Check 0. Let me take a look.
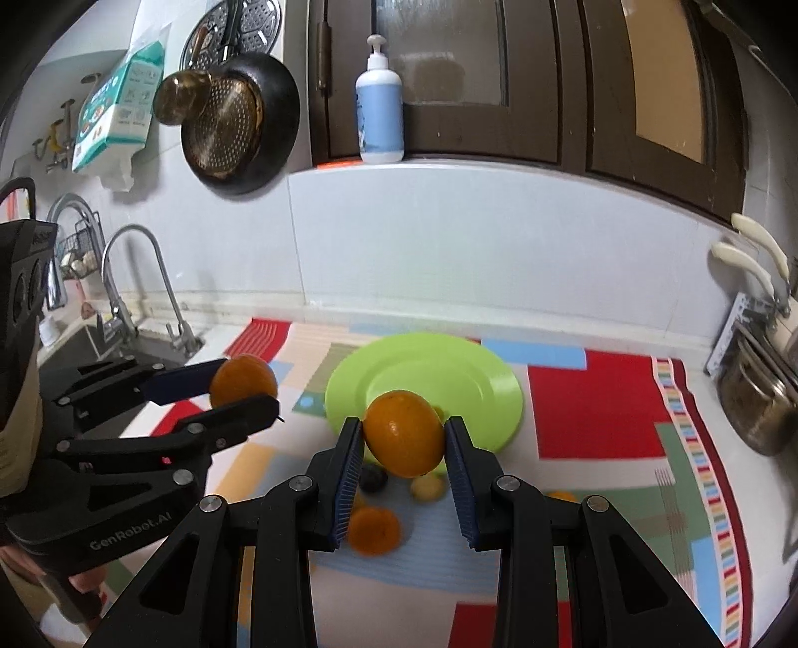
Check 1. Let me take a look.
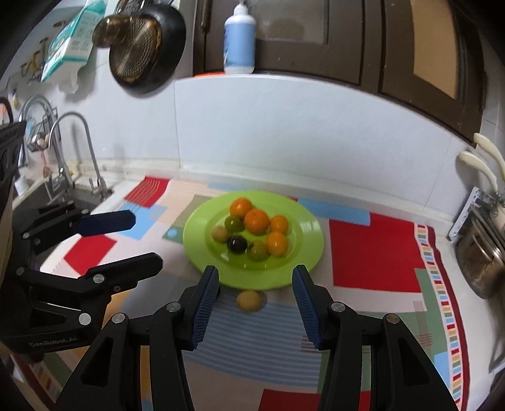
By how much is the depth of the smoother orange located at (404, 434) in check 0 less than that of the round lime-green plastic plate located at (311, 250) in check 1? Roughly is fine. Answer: 166 mm.
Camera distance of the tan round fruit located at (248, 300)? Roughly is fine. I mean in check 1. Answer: 202 mm.
